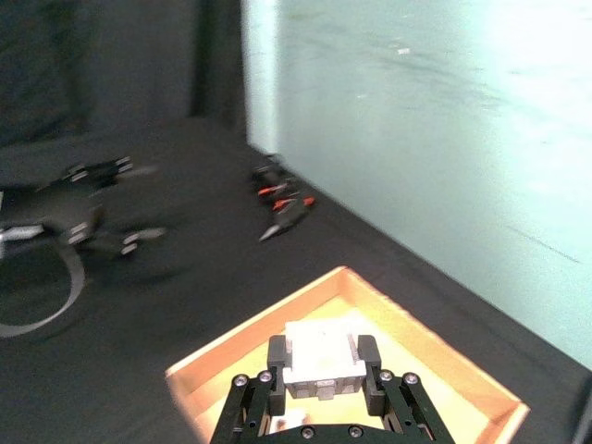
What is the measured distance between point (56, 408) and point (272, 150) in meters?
0.980

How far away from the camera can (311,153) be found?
3.385 feet

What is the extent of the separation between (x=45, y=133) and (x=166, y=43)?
0.997ft

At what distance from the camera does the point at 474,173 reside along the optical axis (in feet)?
2.188

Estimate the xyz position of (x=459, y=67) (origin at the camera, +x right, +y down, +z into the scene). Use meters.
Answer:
(0.285, -0.269, 0.628)

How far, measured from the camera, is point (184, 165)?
0.628 m

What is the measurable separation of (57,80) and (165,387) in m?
0.666

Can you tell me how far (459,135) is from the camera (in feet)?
2.189

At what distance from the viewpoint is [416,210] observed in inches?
31.44

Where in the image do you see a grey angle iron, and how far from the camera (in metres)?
(319,362), 0.148 metres

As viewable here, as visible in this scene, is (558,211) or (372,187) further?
(372,187)

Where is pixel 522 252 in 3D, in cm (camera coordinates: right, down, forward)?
(40.3, 5.2, 64.2)

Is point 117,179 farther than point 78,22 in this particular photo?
No

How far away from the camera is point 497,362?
36.0cm

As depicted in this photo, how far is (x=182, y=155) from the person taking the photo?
65.6cm

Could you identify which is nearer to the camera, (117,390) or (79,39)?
(117,390)

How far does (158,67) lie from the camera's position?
2.550 feet

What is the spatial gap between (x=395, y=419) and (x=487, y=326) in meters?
0.330
